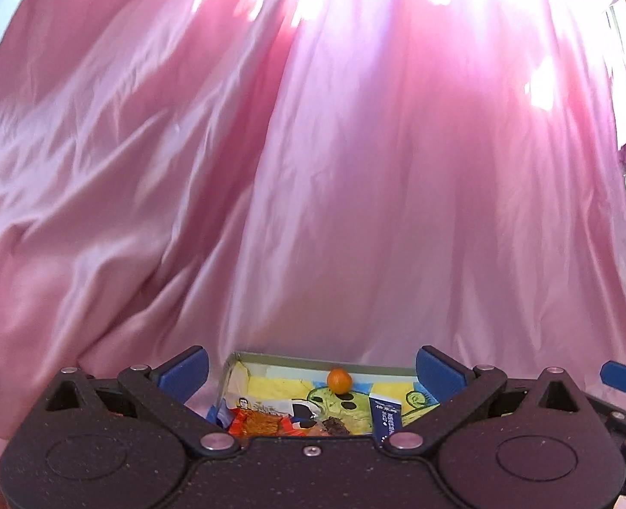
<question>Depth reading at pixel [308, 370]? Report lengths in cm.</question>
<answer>Approximately 41.4 centimeters.</answer>
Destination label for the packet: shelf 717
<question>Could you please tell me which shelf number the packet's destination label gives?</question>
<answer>Shelf 717</answer>
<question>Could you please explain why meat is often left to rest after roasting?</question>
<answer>Resting lets the juices settle back through the meat, so it stays moist when cut.</answer>
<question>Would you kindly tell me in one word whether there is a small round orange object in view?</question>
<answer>Yes</answer>
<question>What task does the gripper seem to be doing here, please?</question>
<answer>Picking items from a box</answer>
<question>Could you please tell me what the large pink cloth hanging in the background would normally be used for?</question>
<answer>A hanging cloth like that is normally used as a curtain to block light or give privacy.</answer>
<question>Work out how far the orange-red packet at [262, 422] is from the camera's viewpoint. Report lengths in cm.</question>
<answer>Estimated at 29.4 centimeters.</answer>
